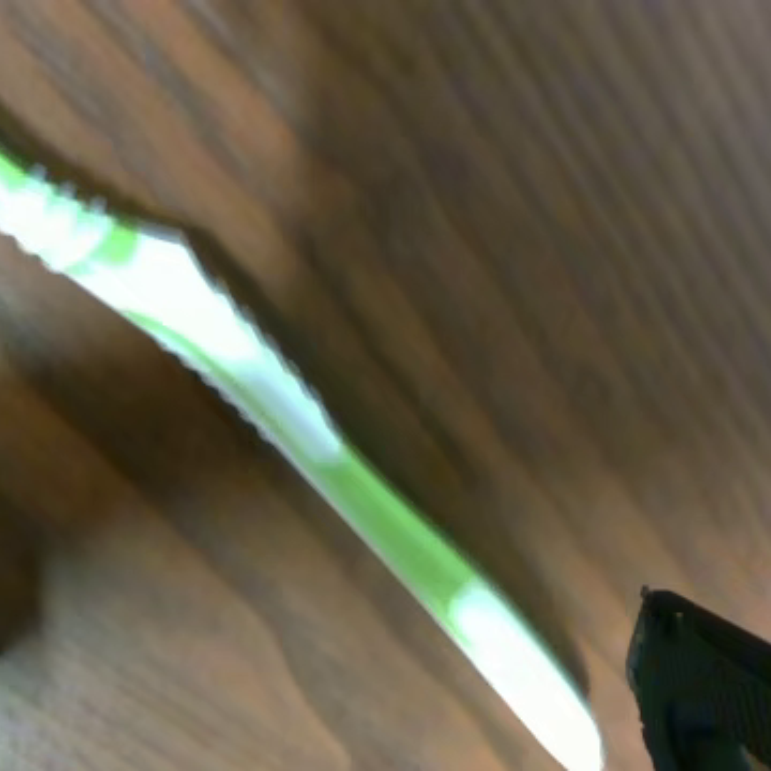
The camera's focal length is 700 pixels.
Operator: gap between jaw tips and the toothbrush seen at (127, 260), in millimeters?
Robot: About 54 mm
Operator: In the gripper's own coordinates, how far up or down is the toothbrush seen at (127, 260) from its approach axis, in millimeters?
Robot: Up 47 mm
